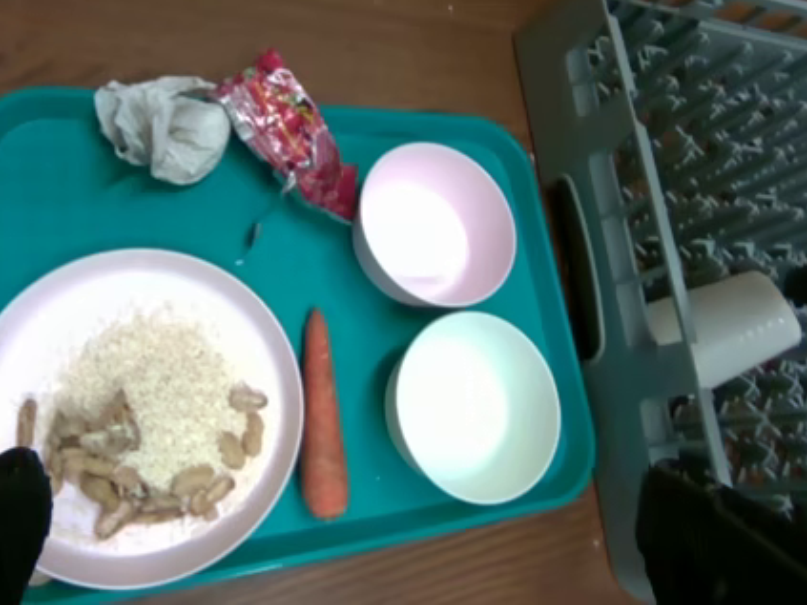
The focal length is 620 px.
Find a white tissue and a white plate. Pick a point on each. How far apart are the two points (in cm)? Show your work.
White tissue: at (166, 128), depth ≈ 37.1 cm
White plate: at (117, 283), depth ≈ 37.2 cm
Offset in the image plane ≈ 9.7 cm
Depth offset = 37.2 - 37.1 = 0.1 cm
Total distance = sqrt(offset in the image plane^2 + depth offset^2) = sqrt(9.7^2 + 0.1^2) = 9.7 cm
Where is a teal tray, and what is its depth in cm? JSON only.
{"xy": [62, 205], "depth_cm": 38.7}
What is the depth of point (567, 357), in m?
0.475
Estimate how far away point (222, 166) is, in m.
0.433
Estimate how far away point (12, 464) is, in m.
0.087
